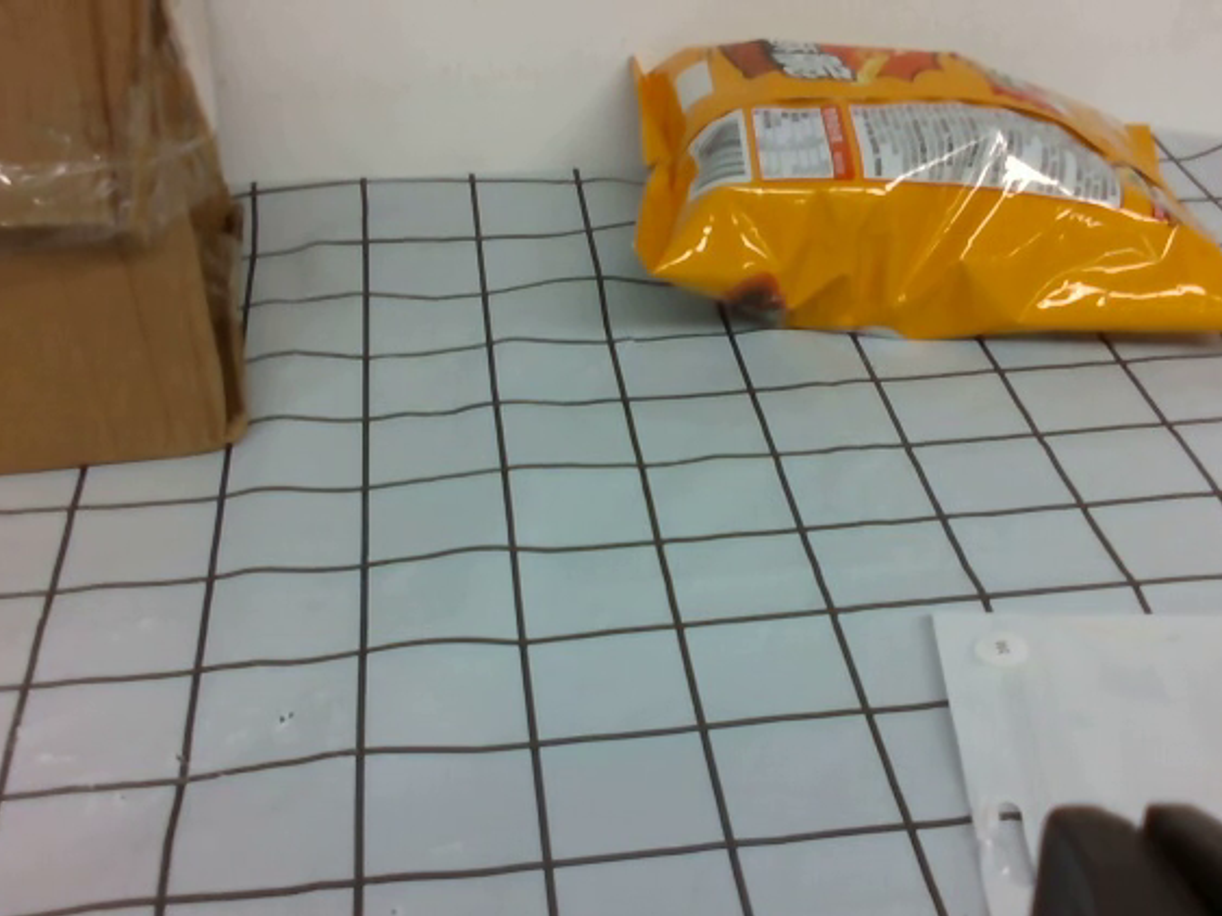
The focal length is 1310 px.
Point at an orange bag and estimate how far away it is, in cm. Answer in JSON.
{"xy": [917, 187], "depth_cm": 50.5}
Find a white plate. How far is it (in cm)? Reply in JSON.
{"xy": [1134, 697], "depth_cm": 40.2}
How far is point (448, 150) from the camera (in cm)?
64.0
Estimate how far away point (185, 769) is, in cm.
37.0
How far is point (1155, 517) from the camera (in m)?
0.469
